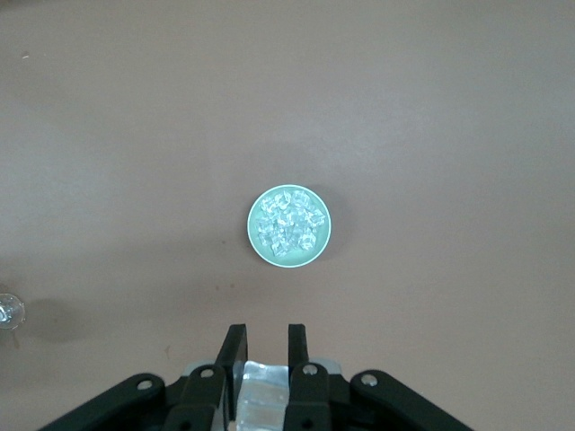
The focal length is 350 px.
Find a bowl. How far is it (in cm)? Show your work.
Location: (255, 225)
Edge pixels: (247, 226), (331, 226)
Apparent size = 331 - 247 = 84 px
True size: about 13.6 cm
Distance = focal length * true size / apparent size = 350 * 13.6 / 84 = 56.7 cm
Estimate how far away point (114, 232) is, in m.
0.610
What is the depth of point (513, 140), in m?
0.584
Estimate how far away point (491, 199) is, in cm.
59.4
